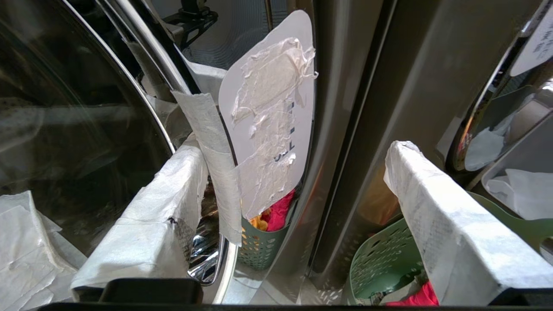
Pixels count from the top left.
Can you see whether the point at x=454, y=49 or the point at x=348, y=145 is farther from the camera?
the point at x=348, y=145
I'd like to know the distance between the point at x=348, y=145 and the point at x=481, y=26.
around 14 cm
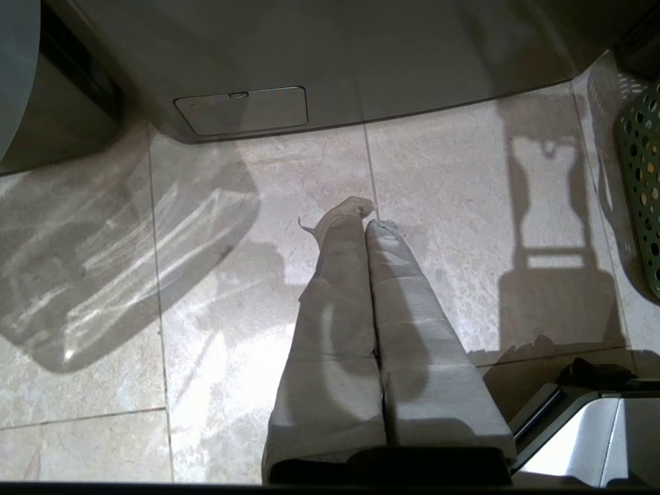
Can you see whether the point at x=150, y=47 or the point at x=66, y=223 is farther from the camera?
the point at x=66, y=223
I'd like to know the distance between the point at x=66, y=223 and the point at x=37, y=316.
around 14 cm
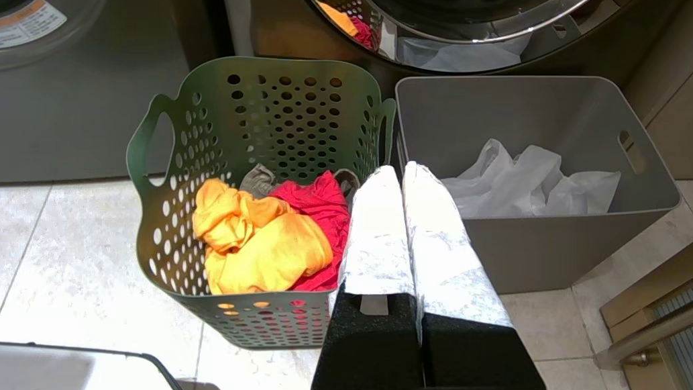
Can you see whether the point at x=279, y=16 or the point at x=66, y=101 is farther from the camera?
the point at x=66, y=101
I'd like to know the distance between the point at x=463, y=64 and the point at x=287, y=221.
around 35 cm
